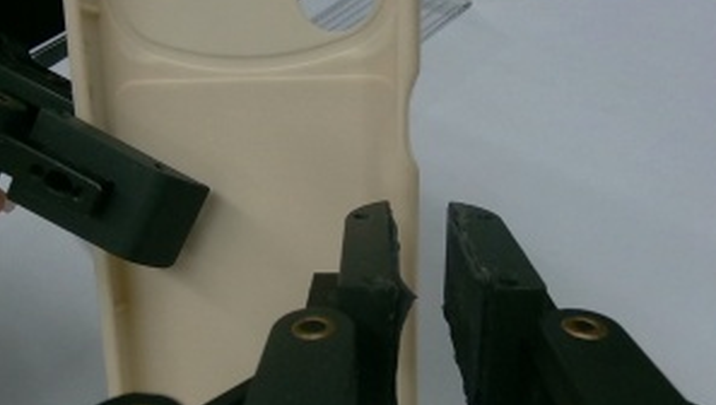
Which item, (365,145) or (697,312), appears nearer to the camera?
(365,145)

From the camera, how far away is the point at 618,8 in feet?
1.04

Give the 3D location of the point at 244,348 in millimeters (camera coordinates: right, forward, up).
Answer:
(-28, 130, -36)

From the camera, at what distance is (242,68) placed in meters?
0.13

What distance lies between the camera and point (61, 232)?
0.29m

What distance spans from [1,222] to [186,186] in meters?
0.25

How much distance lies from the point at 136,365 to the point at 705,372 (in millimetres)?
178

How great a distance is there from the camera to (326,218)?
0.417 ft

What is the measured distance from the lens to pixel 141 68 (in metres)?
0.13

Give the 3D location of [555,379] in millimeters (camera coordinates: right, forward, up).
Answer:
(25, 64, -22)

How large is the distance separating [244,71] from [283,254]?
0.04 meters

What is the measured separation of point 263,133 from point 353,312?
66mm

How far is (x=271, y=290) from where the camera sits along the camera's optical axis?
13.1cm

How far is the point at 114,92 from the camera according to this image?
0.13m

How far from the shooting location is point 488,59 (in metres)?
0.31

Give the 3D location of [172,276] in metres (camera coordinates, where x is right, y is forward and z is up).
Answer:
(-0.047, 0.133, -0.019)

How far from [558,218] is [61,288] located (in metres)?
0.24

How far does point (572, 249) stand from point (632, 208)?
0.112 feet

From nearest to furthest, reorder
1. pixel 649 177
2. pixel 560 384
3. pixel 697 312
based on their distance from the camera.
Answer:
1. pixel 560 384
2. pixel 697 312
3. pixel 649 177

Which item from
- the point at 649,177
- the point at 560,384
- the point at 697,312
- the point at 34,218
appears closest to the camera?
the point at 560,384

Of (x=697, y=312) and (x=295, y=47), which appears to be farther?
(x=697, y=312)

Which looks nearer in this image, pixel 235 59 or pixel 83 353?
pixel 235 59

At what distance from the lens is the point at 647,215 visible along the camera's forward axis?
215 millimetres
